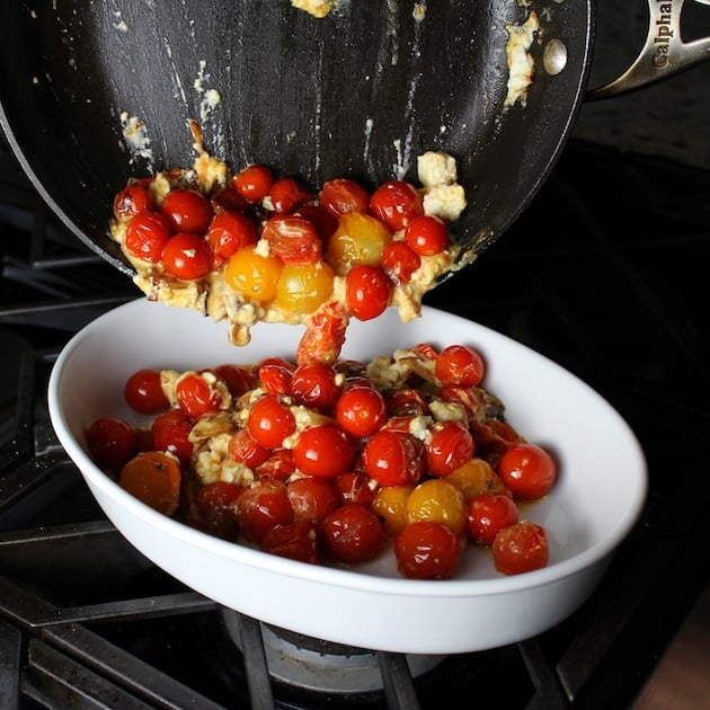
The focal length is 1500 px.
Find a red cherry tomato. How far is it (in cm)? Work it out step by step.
Pixel: (427, 551)
Edges: (395, 548), (460, 553)
Apparent size = √((460 - 395)² + (553 - 548)²) = 65 px
Physical size ≈ 2.7 cm
Distance from the camera = focal length × physical size / apparent size = 1500 × 2.7 / 65 = 62.3 cm
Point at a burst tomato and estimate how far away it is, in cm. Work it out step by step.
Pixel: (322, 451)
Edges: (293, 451), (353, 451)
Apparent size = 353 - 293 = 60 px
Physical size ≈ 2.6 cm
Distance from the camera = focal length × physical size / apparent size = 1500 × 2.6 / 60 = 65.0 cm
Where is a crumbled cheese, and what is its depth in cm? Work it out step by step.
Pixel: (521, 59)
Edges: (512, 105), (531, 12)
Apparent size = √((531 - 512)² + (105 - 12)²) = 95 px
Physical size ≈ 4.1 cm
Distance from the camera = focal length × physical size / apparent size = 1500 × 4.1 / 95 = 64.7 cm
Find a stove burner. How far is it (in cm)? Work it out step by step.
Pixel: (321, 662)
Edges: (231, 637), (438, 664)
Apparent size = √((438 - 231)² + (664 - 637)²) = 209 px
Physical size ≈ 8.5 cm
Distance from the camera = focal length × physical size / apparent size = 1500 × 8.5 / 209 = 61.0 cm
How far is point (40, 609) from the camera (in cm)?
60.1
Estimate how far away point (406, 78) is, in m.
0.683
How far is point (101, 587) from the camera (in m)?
0.652
